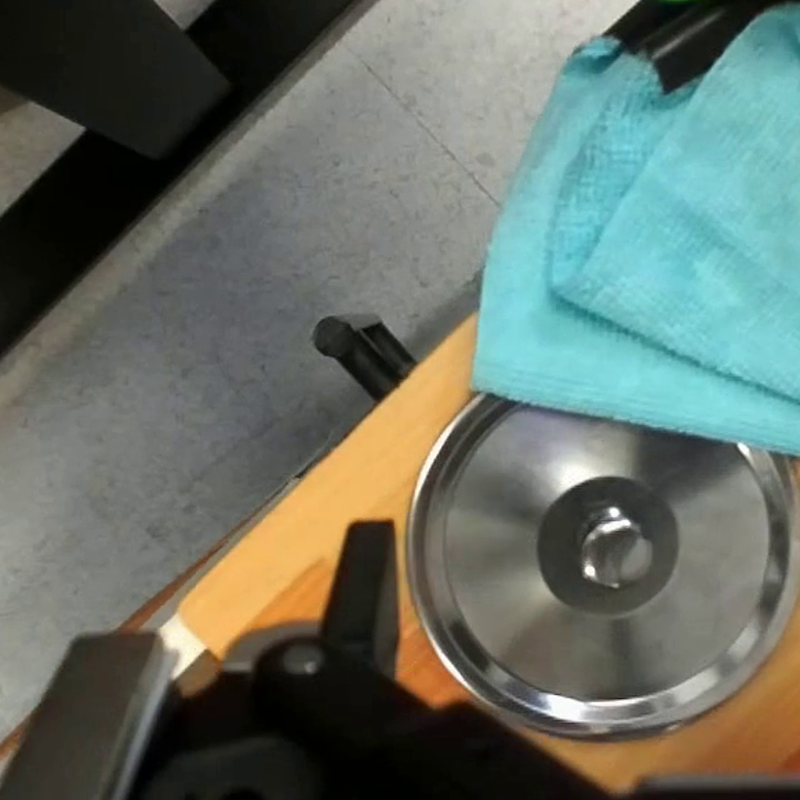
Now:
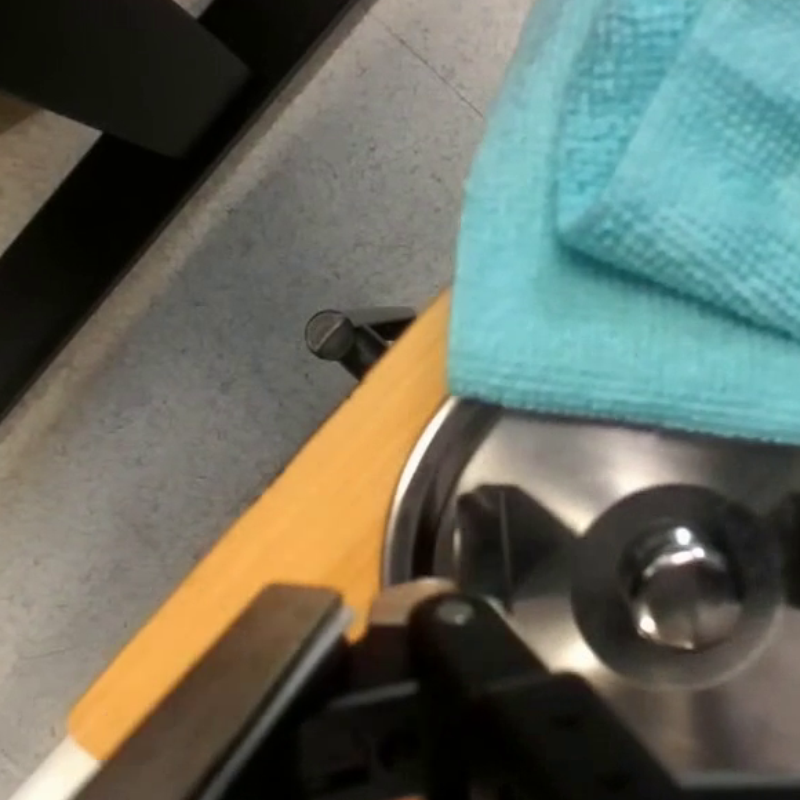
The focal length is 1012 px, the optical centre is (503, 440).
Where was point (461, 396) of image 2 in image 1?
[484, 391]
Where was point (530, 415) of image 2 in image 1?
[525, 407]
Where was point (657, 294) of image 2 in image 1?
[614, 330]
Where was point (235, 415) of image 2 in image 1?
[194, 400]
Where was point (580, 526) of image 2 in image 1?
[551, 485]
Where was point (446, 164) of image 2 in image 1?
[404, 182]
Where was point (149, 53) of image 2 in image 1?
[152, 69]
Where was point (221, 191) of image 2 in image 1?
[193, 191]
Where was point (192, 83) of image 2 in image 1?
[182, 95]
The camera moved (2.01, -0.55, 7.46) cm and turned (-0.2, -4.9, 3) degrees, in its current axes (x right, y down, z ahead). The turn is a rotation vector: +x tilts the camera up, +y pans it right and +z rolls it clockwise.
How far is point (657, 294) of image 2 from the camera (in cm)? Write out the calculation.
Same point in image 1: (614, 330)
Lens distortion: small
Without the rotation = (614, 330) rotated by (0.2, 4.9, -3) degrees = (697, 317)
Disparity in x = 697 − 657 = 40 px
Pixels from centre = 697 − 503 = 194 px
Depth = (focal length × move right − pixels from centre × move ahead) / disparity = (1012 × 2.01 − 194 × 7.46) / 40 = (2034.12 − 1447.24) / 40 = 586.88 / 40 = 14.7 cm
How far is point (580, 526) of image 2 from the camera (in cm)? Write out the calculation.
Same point in image 1: (551, 485)
Lens distortion: small
Without the rotation = (551, 485) rotated by (0.2, 4.9, -3) degrees = (640, 477)
Disparity in x = 640 − 580 = 60 px
Pixels from centre = 640 − 503 = 137 px
Depth = (focal length × move right − pixels from centre × move ahead) / disparity = (1012 × 2.01 − 137 × 7.46) / 60 = (2034.12 − 1022.02) / 60 = 1012.1 / 60 = 16.9 cm
